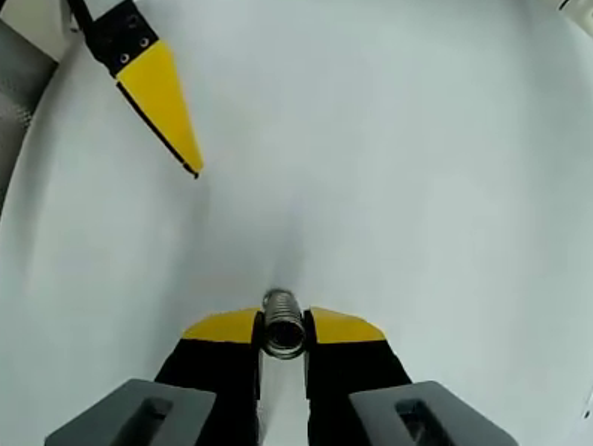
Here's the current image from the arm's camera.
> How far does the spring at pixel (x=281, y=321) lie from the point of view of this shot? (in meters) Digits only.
0.111
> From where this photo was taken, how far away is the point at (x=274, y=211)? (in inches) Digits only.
6.2
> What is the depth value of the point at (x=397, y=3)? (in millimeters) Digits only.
183
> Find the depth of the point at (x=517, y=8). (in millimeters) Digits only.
206
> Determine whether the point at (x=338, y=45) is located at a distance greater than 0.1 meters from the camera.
yes
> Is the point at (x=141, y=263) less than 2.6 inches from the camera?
no
